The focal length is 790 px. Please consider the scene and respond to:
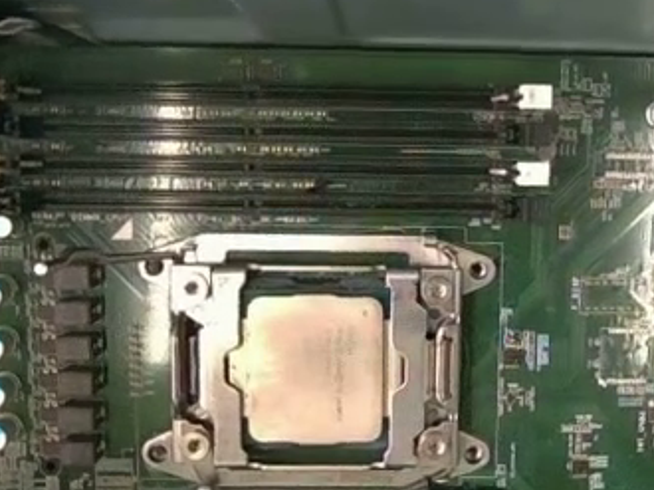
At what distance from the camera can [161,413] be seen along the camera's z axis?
0.243 m

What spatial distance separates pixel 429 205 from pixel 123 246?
0.090 metres

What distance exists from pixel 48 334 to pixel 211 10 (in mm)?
112

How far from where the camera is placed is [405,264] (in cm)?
22.8

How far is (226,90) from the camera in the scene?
228mm

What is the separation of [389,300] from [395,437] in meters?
0.040

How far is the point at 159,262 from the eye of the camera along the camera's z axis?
238 mm

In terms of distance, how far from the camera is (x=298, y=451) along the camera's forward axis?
0.781 ft

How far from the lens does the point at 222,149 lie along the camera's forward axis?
231mm

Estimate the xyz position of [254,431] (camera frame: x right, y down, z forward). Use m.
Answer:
(-0.020, 0.054, 0.233)

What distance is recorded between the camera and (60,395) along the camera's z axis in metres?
0.238

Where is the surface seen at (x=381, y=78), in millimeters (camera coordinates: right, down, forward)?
(16, -48, 225)

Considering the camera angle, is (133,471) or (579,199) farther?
(133,471)

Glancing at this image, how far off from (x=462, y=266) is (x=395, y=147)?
0.040 m

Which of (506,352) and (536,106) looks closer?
(536,106)

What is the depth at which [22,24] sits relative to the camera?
0.700 ft

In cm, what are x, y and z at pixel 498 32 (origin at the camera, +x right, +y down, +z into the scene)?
(4.4, -5.4, 19.6)

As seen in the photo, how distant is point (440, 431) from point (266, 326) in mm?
60

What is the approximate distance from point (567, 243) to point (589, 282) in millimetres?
14

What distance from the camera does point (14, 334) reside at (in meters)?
0.243
